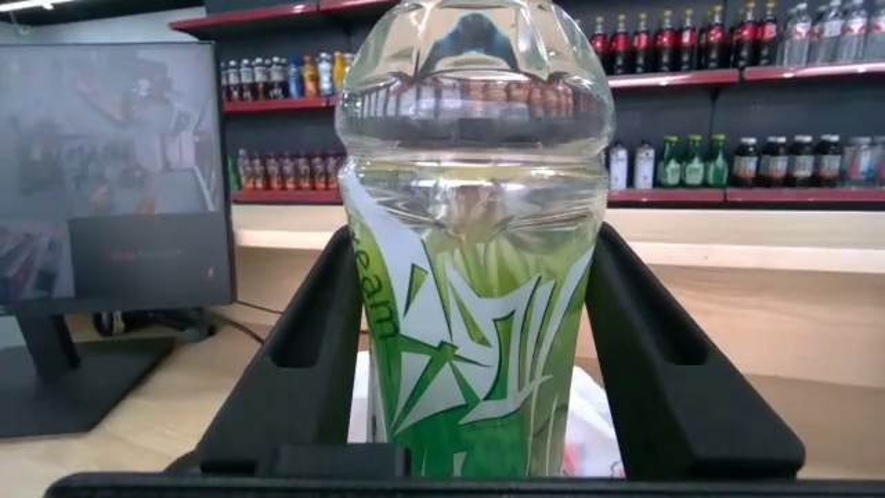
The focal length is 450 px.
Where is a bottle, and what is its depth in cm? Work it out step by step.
Position in the image: (744, 168)
Edge pixels: (742, 185), (749, 138)
Size in pixels = sqrt((749 - 742)^2 + (185 - 138)^2) = 48 px
True size: about 18.0 cm
Distance from the camera = focal length * true size / size in pixels = 450 * 18.0 / 48 = 168.8 cm
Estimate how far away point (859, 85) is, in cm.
162.1
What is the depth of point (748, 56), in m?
1.629
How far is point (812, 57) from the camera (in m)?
1.592
